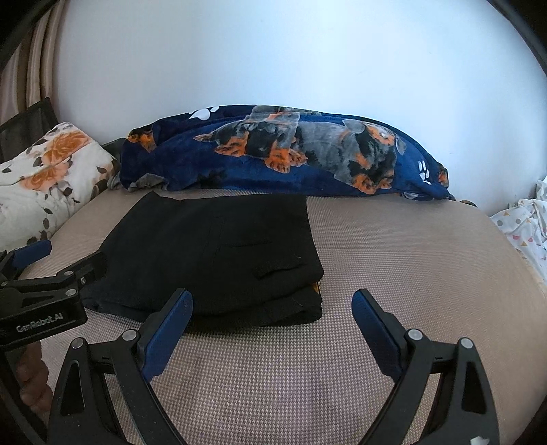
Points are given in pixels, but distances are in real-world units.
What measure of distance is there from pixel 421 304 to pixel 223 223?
0.28 meters

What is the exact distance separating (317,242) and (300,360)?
0.575 feet

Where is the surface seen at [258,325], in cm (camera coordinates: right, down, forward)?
(-1.2, 8.5, 17.9)

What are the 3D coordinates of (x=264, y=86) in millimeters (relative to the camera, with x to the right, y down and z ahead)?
(-18, -371, 445)

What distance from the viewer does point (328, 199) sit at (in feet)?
1.34

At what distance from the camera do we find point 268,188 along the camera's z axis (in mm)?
420

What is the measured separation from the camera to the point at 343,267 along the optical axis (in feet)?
0.86

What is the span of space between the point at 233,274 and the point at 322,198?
264 millimetres

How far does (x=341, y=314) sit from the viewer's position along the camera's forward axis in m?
0.21

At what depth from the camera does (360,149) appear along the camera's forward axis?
0.37 meters

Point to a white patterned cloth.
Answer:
(527,223)

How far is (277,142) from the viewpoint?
0.39 metres

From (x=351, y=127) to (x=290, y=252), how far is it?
330 mm

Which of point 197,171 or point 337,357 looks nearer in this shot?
point 337,357

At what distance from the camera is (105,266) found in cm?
13.4

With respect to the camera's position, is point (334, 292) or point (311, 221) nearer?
point (334, 292)

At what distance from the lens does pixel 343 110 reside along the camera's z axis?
45.9cm

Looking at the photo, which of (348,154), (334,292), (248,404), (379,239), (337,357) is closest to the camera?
(248,404)
